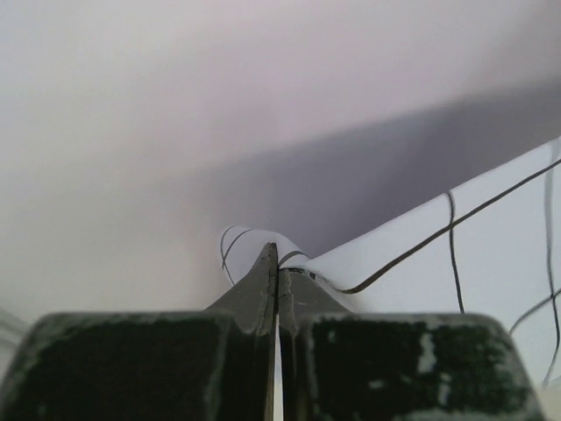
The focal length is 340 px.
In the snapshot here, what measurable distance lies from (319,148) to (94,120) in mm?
233

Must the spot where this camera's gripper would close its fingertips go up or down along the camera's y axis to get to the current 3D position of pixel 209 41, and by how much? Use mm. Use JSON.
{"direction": "up", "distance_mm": 163}

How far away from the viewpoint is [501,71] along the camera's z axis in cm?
37.9

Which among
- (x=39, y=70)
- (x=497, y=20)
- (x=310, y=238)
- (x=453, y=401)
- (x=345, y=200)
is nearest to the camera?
(x=453, y=401)

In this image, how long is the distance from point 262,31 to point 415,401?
315 millimetres

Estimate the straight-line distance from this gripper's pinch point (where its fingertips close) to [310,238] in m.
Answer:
0.366

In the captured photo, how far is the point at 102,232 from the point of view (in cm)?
41.2

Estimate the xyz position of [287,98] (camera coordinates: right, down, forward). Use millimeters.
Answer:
(4, -113, 343)

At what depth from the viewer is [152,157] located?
1.165ft

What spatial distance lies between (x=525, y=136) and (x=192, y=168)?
1.458ft

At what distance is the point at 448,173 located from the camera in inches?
18.88

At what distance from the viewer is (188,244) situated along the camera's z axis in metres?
0.460

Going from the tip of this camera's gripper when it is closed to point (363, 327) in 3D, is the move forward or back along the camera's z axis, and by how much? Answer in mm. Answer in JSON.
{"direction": "back", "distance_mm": 116}

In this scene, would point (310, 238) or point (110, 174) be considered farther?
point (310, 238)

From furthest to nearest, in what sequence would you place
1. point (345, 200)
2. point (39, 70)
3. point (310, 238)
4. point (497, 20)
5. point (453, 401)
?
point (310, 238) > point (345, 200) > point (497, 20) > point (39, 70) > point (453, 401)

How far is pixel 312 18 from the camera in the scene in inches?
11.61

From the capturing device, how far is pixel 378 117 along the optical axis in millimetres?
385

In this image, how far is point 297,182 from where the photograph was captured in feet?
1.402

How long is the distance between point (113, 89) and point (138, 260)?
24.2cm

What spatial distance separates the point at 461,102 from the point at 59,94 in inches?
16.41

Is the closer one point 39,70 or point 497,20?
point 39,70

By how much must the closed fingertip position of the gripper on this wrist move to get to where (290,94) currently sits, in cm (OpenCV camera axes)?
(1.0, -13.5, 19.1)

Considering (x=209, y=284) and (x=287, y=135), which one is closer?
(x=287, y=135)

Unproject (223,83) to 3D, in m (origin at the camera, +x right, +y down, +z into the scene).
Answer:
(-0.056, -0.119, 0.317)

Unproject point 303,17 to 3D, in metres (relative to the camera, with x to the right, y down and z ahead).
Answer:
(0.018, -0.167, 0.292)

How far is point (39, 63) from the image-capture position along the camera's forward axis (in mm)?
270

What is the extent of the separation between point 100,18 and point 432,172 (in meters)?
0.417
